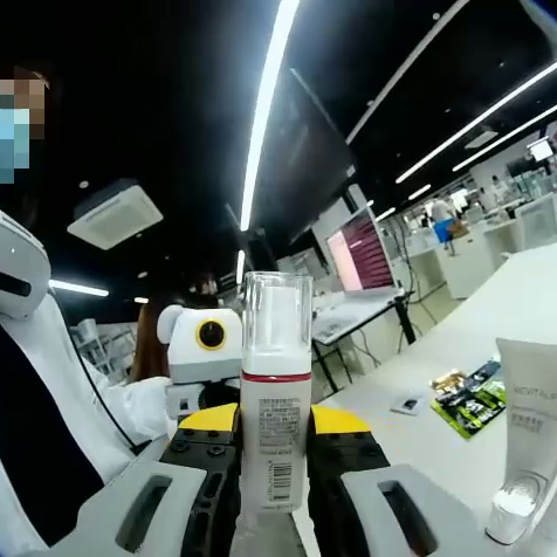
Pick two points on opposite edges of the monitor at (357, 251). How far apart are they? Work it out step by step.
Real size ≈ 21.5 cm
Endpoints: (347, 221), (370, 288)
Apparent size = sqrt((370 - 347)^2 + (288 - 221)^2) = 71 px
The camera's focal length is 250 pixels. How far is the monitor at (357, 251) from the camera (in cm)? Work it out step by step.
Distance from the camera = focal length * real size / apparent size = 250 * 21.5 / 71 = 75.7 cm
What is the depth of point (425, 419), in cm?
28.8
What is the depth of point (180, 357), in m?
0.191
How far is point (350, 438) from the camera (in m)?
0.077
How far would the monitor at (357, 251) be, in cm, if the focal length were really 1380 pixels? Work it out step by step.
Distance from the camera = focal length * real size / apparent size = 1380 * 21.5 / 71 = 417.9 cm
